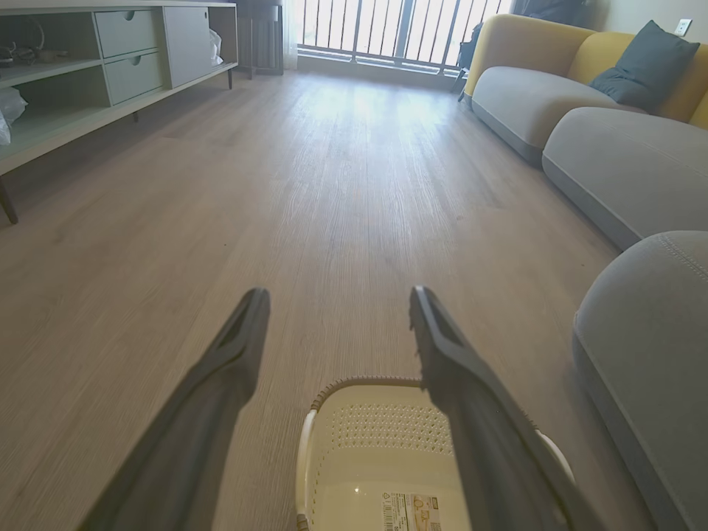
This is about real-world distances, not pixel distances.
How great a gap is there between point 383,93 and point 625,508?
2.64 m

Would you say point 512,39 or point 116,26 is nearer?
point 116,26

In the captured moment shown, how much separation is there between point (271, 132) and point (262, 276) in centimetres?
105.6

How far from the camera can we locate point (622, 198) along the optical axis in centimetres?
107.5

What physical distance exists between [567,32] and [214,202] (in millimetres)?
2281

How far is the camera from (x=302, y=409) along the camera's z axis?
0.61 m

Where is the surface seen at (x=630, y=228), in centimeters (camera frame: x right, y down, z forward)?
(80.4, -10.9, 103.8)

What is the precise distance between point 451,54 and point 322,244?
2812mm

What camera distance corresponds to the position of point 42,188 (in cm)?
104.4

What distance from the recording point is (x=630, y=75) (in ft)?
4.98

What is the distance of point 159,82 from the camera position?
4.601 feet

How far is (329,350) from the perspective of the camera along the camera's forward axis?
708 mm

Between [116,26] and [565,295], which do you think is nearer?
[565,295]

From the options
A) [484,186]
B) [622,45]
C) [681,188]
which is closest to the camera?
[681,188]

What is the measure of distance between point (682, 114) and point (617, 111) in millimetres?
317

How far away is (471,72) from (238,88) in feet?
5.09

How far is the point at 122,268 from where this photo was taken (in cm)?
81.9

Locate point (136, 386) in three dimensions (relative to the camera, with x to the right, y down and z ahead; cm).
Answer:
(-36.4, 20.1, 59.7)

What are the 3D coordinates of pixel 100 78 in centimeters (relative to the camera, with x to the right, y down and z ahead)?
(-80.8, -59.6, 109.6)

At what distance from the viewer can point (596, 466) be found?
0.59 meters

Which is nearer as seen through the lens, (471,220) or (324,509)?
(324,509)

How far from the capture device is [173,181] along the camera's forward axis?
1173 millimetres

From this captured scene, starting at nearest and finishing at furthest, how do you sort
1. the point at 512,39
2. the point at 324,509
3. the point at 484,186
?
the point at 324,509 → the point at 484,186 → the point at 512,39
